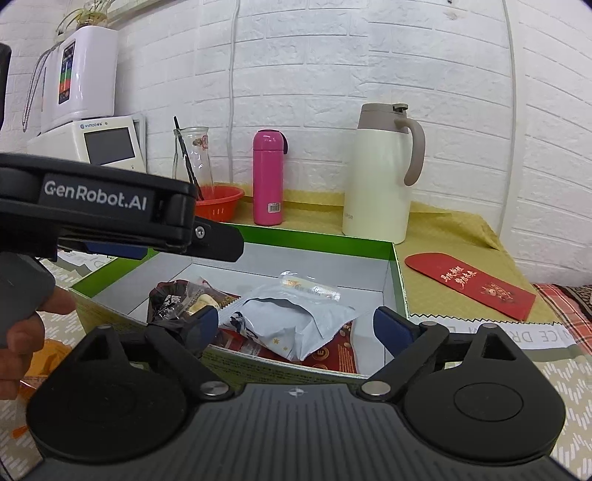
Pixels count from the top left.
The offset in depth of the spot at (232, 102) relative to the spot at (357, 89) is 81 mm.
From the look of it, the spot at (385, 37) is 468 mm from the camera.
The camera's distance to the spot at (374, 49) comes out to 487 mm.
The camera sees the spot at (474, 199) at a depth of 539 mm.
